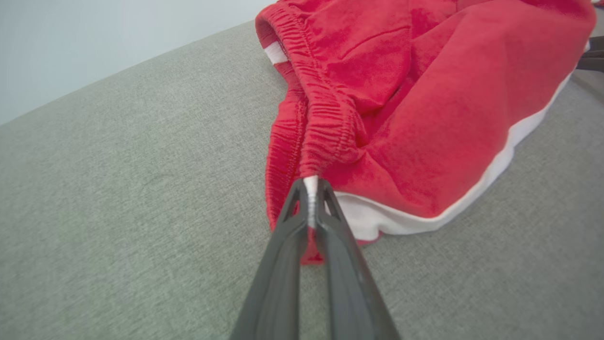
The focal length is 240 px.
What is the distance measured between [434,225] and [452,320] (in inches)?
1.56

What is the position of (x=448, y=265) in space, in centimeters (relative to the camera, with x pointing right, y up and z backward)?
(6.9, -4.5, -10.9)

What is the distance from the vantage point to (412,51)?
14.4 cm

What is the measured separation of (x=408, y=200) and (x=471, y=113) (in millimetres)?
53

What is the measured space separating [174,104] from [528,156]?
0.832 ft

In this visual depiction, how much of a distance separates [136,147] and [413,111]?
0.179 metres

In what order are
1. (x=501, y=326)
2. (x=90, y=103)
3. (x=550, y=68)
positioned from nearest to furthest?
(x=501, y=326) → (x=550, y=68) → (x=90, y=103)

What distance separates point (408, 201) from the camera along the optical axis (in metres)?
0.106

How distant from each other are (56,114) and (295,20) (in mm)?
249

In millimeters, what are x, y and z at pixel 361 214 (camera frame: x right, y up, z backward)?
(27, -20, -107)

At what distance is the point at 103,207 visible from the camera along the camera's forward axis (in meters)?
0.136

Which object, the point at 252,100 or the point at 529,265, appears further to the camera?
the point at 252,100

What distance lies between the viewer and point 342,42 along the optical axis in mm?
142

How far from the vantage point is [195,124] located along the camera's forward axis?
0.169 meters

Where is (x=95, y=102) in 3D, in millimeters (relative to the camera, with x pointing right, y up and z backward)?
(-201, 66, -215)

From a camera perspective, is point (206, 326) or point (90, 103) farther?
point (90, 103)

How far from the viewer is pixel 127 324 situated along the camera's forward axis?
10.2 cm

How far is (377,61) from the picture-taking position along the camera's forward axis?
0.449 feet

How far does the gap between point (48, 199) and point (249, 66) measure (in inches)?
7.04

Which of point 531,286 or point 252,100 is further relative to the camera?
point 252,100

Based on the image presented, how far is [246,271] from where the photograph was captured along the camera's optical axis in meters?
0.110

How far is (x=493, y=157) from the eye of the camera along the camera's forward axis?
0.116m

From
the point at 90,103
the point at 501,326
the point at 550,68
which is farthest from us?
the point at 90,103
